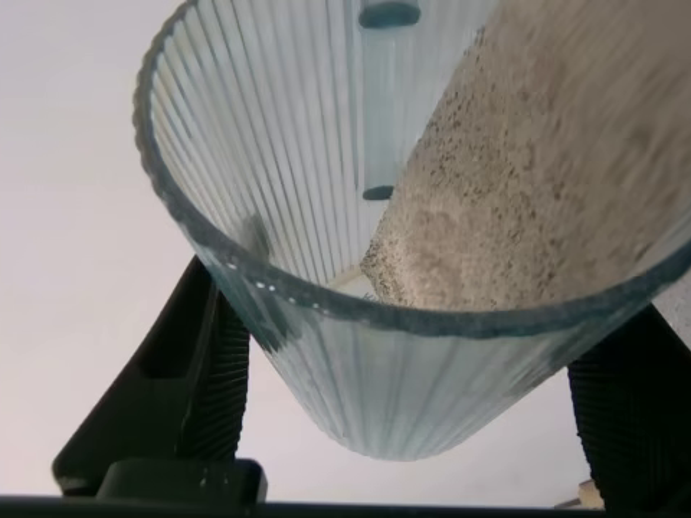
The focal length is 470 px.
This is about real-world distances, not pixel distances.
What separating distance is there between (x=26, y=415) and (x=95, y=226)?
0.743 feet

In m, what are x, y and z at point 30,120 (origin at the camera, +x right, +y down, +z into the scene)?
(-0.178, -0.079, 0.267)

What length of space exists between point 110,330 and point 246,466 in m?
0.369

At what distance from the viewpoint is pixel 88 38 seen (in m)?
0.246

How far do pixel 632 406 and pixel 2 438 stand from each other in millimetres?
536

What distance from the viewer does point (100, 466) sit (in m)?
0.066

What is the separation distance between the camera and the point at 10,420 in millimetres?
426

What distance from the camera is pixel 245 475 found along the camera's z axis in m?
0.061

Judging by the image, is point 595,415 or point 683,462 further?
point 595,415

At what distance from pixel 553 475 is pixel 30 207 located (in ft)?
3.122

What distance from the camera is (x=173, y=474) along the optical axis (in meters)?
0.061

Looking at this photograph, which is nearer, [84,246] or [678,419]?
[678,419]

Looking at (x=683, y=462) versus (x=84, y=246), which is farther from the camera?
(x=84, y=246)

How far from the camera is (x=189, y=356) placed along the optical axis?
0.275ft

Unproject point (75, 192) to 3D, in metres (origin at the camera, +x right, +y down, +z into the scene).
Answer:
(-0.172, -0.043, 0.301)

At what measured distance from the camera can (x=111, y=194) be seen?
0.308 metres

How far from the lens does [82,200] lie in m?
0.307

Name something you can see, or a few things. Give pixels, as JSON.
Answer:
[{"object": "ribbed clear cup", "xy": [340, 187]}]
